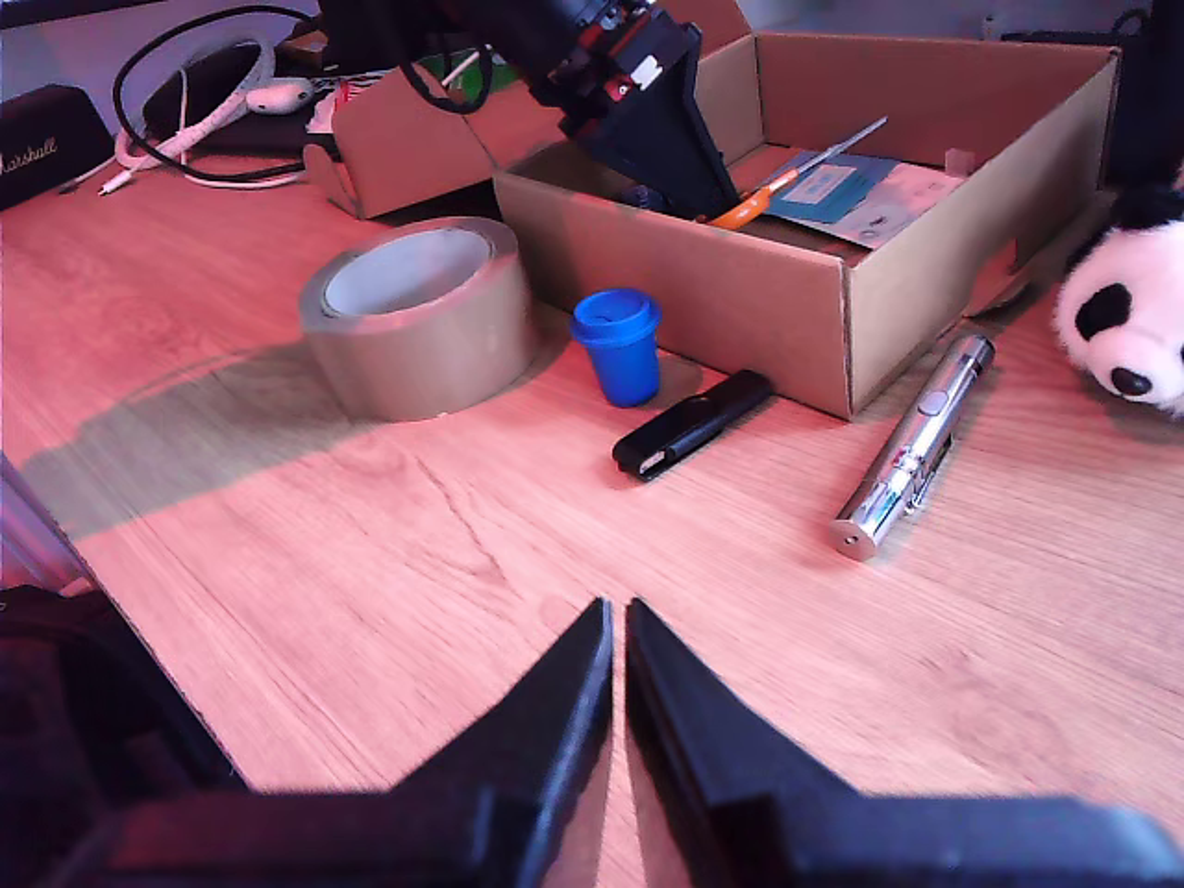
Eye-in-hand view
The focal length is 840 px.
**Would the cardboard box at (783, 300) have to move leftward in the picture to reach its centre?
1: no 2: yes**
2

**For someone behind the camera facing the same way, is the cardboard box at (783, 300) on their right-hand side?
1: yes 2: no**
1

